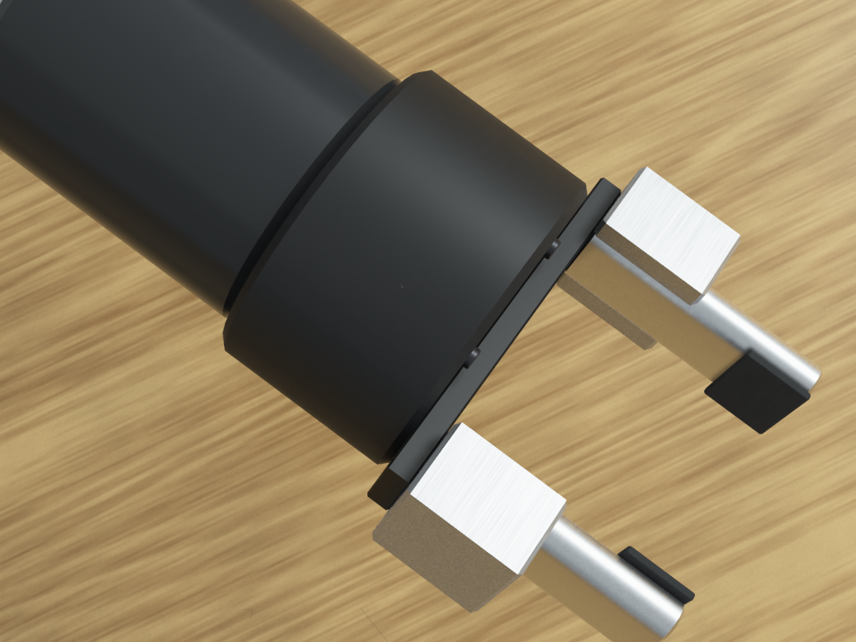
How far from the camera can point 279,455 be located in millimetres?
562

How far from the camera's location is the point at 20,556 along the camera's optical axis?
1.825ft

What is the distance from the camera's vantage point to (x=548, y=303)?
570 millimetres

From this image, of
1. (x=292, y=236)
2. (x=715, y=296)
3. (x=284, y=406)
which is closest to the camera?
(x=292, y=236)

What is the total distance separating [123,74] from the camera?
12.27 inches

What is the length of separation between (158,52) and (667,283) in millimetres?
124

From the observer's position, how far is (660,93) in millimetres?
582

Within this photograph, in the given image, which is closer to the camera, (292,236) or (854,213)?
(292,236)

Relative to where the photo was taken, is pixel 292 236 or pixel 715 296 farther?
pixel 715 296

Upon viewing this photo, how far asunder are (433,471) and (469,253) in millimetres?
44

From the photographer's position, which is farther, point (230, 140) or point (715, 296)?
point (715, 296)

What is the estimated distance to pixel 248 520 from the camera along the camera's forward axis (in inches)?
21.97

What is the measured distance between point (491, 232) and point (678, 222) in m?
0.060

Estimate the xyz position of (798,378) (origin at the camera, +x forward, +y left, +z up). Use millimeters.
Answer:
(345, -84, -13)

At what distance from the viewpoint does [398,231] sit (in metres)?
0.304

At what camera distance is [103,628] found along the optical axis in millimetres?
552

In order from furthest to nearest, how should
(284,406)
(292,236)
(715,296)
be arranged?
(284,406) > (715,296) > (292,236)

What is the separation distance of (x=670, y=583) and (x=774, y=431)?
259 mm

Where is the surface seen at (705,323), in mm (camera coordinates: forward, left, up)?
(347, -63, -1)

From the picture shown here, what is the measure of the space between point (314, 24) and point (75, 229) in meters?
0.269

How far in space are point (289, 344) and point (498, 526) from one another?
0.187 feet

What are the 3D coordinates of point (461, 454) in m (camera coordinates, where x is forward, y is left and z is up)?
(0.309, -0.007, -0.027)

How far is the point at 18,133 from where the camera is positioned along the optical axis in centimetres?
32.5
